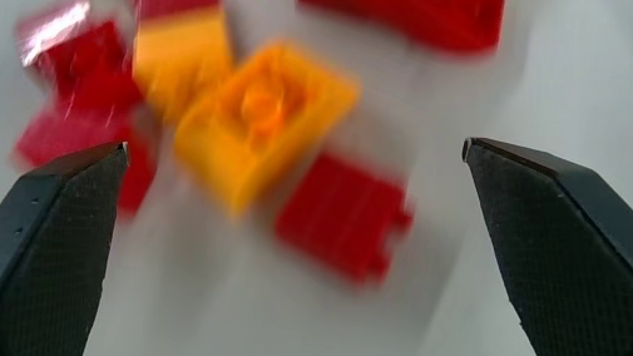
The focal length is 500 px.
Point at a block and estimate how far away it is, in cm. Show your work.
Pixel: (248, 129)
Endpoints: (198, 177), (319, 64)
Size in pixels = √((319 − 198)² + (177 − 64)²) = 166 px
Actual size ≈ 5.1 cm
Depth = focal length × actual size / size in pixels = 500 × 5.1 / 166 = 15.4 cm
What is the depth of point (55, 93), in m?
0.166
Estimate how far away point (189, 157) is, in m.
0.148
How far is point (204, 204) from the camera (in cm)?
16.0
